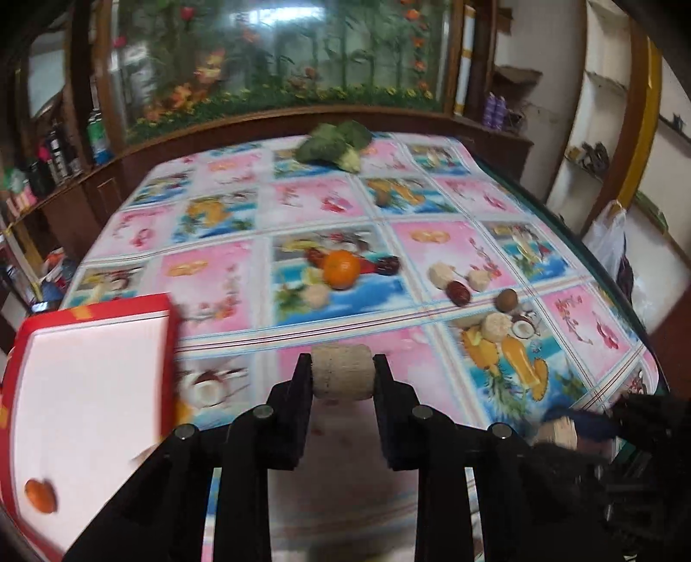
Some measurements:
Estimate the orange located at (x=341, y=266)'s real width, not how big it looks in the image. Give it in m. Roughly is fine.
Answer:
Roughly 0.03 m
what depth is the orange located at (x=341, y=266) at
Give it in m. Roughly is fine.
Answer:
Roughly 0.22 m
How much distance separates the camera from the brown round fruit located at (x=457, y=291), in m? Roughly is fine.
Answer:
Roughly 0.23 m
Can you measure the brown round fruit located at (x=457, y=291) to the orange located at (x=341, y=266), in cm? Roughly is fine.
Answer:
Roughly 11 cm
